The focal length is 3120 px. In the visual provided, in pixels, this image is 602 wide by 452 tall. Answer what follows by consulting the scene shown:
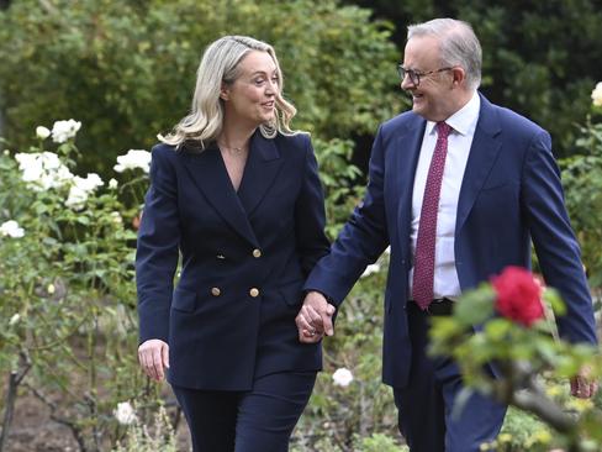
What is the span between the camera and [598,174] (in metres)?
13.9

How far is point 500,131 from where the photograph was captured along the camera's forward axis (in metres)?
8.08

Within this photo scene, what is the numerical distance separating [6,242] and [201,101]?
3747mm

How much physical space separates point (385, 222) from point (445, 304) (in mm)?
632

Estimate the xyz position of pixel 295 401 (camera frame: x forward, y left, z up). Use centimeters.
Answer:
(836, 1, -47)

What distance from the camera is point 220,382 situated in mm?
8369

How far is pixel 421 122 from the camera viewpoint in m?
8.30

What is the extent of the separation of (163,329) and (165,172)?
0.44 meters

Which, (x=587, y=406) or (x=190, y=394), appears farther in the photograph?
(x=190, y=394)

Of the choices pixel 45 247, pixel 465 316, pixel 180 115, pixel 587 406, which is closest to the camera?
pixel 465 316

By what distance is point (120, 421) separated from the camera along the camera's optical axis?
11434mm

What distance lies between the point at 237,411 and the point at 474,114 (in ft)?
3.64

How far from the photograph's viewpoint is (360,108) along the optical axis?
18.8 meters

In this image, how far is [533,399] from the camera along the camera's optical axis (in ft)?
14.2

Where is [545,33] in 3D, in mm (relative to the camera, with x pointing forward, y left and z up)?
(22333, -1755, 1375)

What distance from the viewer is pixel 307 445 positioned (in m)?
12.2

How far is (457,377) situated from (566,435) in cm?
361

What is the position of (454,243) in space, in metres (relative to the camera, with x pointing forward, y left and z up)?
(7.97, -0.39, -0.05)

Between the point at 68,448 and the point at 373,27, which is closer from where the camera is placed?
the point at 68,448

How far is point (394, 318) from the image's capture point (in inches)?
324

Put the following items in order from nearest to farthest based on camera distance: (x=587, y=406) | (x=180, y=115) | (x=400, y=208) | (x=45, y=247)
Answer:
(x=587, y=406)
(x=400, y=208)
(x=45, y=247)
(x=180, y=115)

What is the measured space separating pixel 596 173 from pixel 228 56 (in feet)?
18.7

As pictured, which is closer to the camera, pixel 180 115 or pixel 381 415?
pixel 381 415
